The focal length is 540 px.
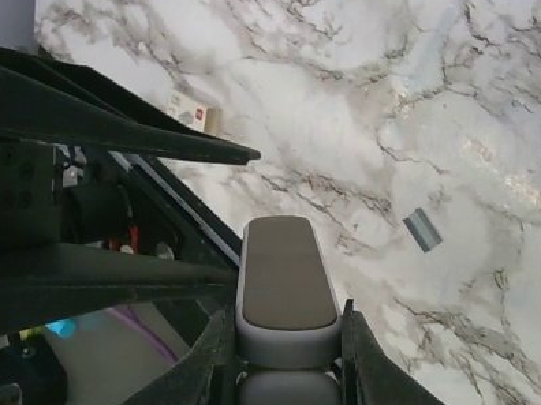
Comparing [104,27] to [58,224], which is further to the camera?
[104,27]

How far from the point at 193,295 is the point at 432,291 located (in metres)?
0.213

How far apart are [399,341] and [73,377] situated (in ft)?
2.015

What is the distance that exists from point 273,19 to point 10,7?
1.482ft

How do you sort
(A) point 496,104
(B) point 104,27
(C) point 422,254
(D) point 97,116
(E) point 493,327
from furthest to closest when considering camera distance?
1. (B) point 104,27
2. (C) point 422,254
3. (E) point 493,327
4. (A) point 496,104
5. (D) point 97,116

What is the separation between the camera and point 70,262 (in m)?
0.184

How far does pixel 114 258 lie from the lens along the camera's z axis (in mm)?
194

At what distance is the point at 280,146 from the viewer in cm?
42.2

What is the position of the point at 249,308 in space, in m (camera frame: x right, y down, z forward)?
(-0.005, 0.028, 0.141)

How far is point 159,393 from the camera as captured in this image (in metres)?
0.087

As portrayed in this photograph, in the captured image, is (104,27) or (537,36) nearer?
(537,36)

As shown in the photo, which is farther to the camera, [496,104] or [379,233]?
[379,233]

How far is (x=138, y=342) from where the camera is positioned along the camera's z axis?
0.643 metres

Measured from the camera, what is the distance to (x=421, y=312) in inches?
13.86

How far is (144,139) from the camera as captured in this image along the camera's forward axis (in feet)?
0.533

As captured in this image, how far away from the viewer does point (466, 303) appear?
1.068 feet

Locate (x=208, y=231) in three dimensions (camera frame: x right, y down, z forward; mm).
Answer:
(-58, 28, 517)

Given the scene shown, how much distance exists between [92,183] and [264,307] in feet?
1.609

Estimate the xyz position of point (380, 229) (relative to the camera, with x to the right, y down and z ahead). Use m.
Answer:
(0.076, 0.019, 0.365)

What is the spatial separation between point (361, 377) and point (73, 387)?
838 mm

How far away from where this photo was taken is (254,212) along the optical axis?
0.459 metres

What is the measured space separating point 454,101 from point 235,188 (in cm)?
21.6

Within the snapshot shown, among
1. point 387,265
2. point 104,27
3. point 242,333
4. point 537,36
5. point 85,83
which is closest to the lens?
point 242,333
